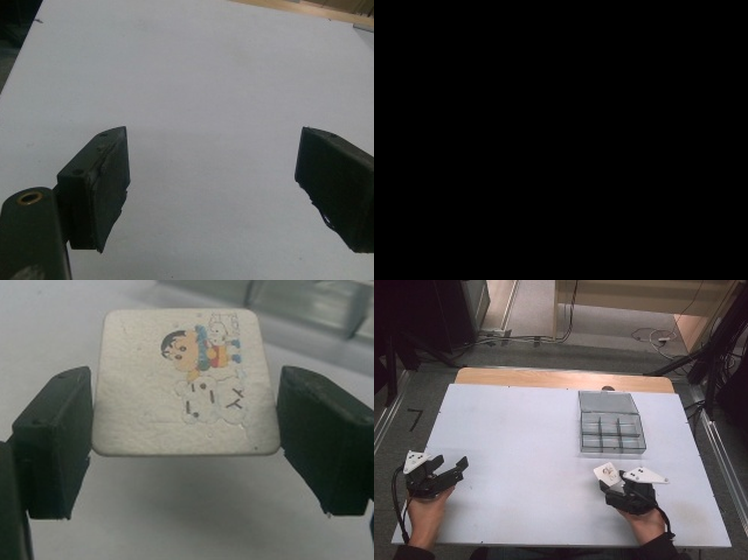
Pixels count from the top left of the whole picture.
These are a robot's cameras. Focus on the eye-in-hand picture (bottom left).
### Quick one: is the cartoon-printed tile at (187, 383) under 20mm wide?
no

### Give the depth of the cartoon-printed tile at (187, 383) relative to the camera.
approx. 95mm

